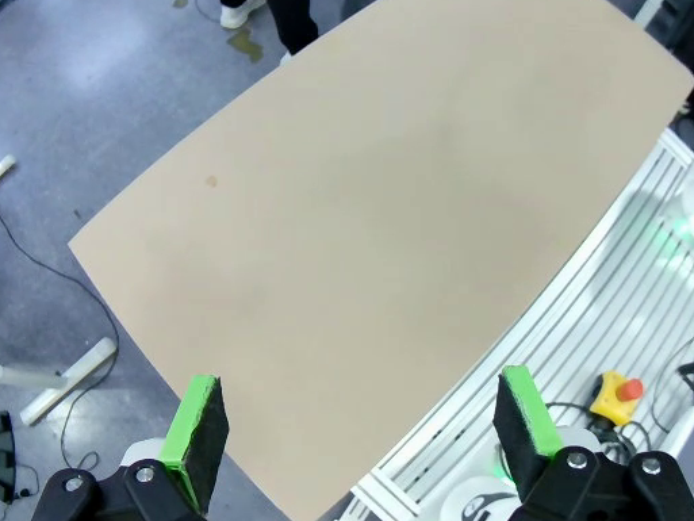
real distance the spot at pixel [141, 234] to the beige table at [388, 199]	0.407m
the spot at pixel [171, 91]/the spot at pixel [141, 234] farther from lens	The spot at pixel [171, 91]
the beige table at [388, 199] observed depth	0.772m
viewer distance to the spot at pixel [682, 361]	0.829m
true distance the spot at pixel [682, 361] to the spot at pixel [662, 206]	0.342m
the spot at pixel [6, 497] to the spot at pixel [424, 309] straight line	1.770m
